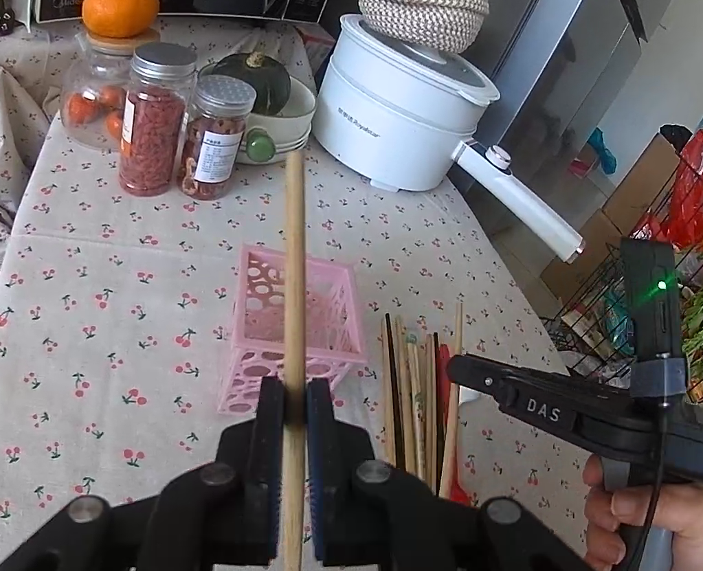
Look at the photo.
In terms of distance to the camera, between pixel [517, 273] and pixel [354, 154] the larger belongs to pixel [517, 273].
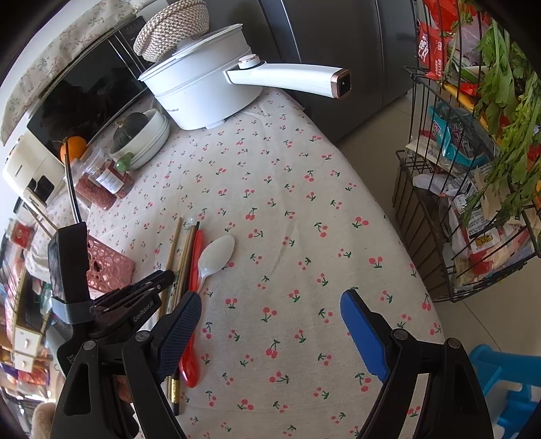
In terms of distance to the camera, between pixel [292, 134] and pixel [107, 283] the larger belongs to pixel [292, 134].
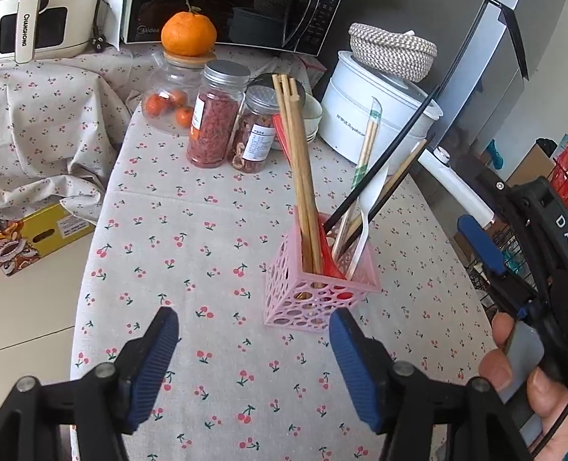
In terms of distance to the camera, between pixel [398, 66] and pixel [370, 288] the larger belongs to pixel [398, 66].
